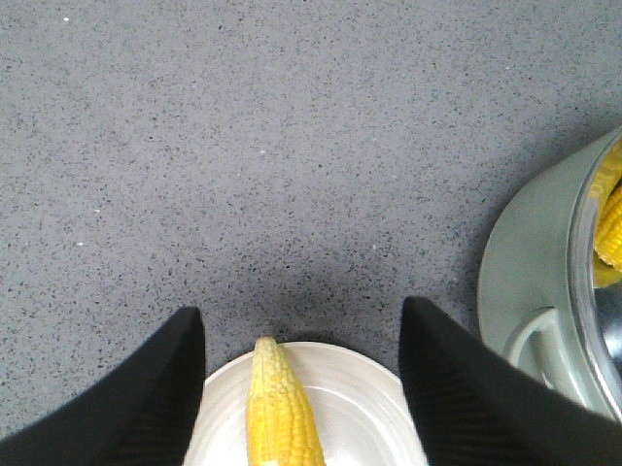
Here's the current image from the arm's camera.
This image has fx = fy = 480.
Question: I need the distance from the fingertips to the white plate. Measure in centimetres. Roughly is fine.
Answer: The white plate is 24 cm away.

